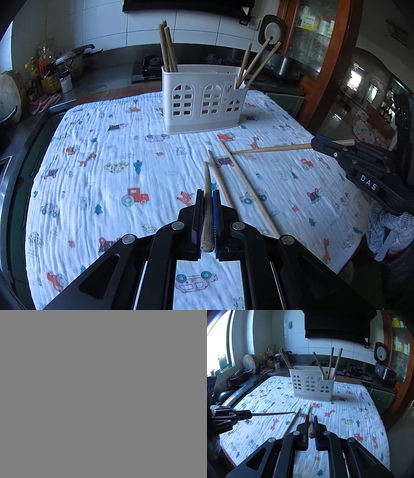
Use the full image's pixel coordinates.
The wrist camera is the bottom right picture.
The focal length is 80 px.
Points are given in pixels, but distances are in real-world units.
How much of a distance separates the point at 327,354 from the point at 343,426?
106.0cm

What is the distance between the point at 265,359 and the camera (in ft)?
2.94

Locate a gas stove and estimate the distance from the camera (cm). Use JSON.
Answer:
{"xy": [355, 370], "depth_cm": 76.7}

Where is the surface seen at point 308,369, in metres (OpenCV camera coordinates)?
(-0.008, -0.135, 0.355)

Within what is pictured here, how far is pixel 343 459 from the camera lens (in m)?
0.04

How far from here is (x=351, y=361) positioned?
945mm

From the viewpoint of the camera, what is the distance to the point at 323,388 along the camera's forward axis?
1.082 ft

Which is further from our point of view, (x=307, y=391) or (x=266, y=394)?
(x=266, y=394)

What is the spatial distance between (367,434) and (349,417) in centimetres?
10.5

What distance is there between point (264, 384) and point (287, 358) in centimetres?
37.9

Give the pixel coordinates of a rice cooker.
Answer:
[384,370]

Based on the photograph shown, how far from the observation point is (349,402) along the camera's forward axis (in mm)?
357

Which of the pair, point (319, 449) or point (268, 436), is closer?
point (319, 449)

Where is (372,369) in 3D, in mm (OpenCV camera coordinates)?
(951, -434, 891)

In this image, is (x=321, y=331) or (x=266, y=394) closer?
(x=266, y=394)

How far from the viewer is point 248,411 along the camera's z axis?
0.15m

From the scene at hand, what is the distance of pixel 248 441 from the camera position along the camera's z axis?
0.19 meters

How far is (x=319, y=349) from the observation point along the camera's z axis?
38.87 inches

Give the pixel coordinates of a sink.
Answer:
[236, 387]

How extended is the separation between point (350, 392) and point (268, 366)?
3.271 feet
